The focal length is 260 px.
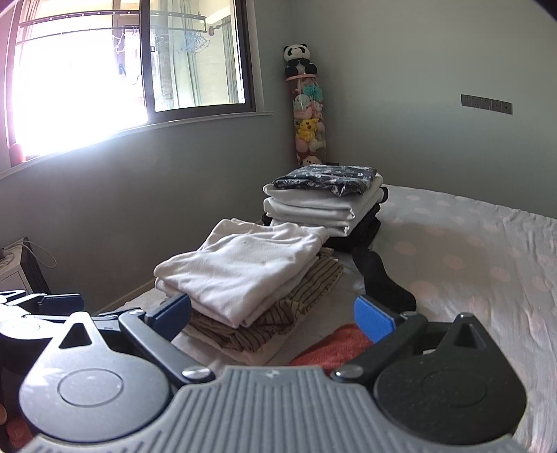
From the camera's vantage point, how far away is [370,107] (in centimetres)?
186.8

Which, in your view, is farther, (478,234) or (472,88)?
(472,88)

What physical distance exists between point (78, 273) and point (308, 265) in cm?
120.2

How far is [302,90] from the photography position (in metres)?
1.975

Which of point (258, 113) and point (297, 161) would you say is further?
point (297, 161)

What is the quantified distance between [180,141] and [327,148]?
137.9 centimetres

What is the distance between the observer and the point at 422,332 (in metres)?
0.075

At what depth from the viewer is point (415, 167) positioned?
182.1 cm

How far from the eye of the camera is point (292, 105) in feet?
6.987

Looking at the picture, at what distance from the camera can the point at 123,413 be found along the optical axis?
37 mm

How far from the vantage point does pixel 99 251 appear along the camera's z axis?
113.2 cm

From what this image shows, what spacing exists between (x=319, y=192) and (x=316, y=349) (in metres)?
0.414

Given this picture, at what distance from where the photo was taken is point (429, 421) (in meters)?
0.035

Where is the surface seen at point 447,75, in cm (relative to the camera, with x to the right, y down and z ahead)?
(130.7, -119.8, 137.0)

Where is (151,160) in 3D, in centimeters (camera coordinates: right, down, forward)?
(-66.9, -40.8, 128.4)

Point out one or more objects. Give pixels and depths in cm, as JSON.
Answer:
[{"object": "dotted bedsheet", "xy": [469, 257], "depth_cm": 59.9}]

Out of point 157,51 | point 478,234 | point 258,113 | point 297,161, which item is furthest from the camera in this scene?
point 297,161

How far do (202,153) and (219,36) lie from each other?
104.7 cm
